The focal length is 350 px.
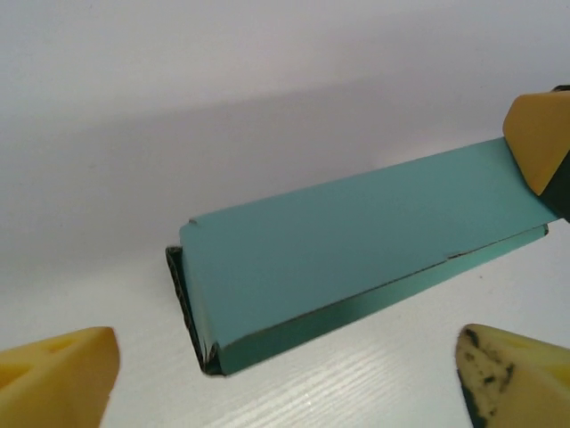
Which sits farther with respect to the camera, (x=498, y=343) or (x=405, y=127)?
(x=405, y=127)

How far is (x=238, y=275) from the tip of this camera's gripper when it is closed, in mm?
27

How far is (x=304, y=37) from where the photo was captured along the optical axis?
238 mm

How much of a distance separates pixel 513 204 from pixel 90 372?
0.157m

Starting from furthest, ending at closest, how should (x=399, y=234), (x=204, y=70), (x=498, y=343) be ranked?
1. (x=204, y=70)
2. (x=399, y=234)
3. (x=498, y=343)

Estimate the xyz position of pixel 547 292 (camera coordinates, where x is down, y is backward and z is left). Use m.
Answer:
(0.064, -0.280, -0.215)

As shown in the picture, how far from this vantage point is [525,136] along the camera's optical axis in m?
0.150

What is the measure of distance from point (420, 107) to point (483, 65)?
0.081m

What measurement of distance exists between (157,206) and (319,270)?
117 millimetres

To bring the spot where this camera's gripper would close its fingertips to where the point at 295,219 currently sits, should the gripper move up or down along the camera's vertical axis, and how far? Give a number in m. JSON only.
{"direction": "up", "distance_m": 0.033}

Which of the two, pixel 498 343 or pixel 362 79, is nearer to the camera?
pixel 498 343

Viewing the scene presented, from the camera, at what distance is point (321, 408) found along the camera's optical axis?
21.0cm

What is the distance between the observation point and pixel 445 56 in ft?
0.910

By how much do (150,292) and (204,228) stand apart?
9.4cm

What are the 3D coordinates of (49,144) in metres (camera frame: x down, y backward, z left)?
(-0.037, -0.181, 0.122)

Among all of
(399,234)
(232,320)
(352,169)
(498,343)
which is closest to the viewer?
(498,343)

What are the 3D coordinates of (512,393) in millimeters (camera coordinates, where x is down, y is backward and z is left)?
(37, -71, -47)

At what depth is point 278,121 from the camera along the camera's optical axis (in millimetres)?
224

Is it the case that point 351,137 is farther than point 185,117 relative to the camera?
Yes

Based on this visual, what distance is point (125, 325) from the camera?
0.598 feet

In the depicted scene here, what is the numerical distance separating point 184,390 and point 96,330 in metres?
0.120

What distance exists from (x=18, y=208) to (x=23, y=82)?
0.066m

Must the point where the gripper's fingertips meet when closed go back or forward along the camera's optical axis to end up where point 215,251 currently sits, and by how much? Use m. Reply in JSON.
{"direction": "forward", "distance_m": 0.019}

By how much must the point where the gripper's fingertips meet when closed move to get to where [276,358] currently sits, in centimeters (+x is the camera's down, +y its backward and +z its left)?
(5.0, -11.1, 0.5)

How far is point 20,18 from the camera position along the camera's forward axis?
184 millimetres

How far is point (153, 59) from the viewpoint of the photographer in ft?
0.668

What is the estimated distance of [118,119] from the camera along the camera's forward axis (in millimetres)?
194
